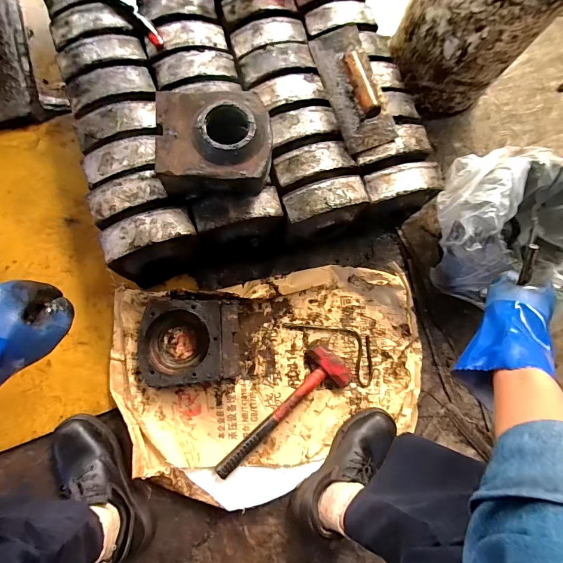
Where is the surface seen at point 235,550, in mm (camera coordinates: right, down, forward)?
(-90, 523, 646)

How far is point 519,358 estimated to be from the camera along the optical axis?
375 mm

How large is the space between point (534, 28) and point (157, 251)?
2.732 ft

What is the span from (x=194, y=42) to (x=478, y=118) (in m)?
0.74

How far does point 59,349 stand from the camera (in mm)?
703

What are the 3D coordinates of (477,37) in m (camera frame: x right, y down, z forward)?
(0.388, -0.484, 0.658)

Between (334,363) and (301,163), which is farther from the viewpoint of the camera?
(334,363)

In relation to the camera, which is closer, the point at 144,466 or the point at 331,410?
the point at 144,466

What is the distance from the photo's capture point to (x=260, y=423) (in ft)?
2.25

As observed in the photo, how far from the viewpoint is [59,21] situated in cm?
62.0

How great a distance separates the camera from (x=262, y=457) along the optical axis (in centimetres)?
67.9

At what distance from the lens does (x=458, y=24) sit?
65.1 centimetres

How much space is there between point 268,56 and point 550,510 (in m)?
0.76

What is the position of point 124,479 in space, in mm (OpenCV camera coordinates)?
(-305, 384, 644)

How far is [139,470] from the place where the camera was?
59.9cm

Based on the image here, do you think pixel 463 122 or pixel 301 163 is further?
pixel 463 122

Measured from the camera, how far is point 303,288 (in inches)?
28.71

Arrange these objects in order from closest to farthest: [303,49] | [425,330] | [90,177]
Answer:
[90,177], [303,49], [425,330]

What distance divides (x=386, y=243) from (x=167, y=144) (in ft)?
1.74

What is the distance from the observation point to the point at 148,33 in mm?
631

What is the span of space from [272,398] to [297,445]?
0.11 meters

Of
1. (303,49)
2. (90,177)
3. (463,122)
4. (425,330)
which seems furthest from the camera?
(463,122)
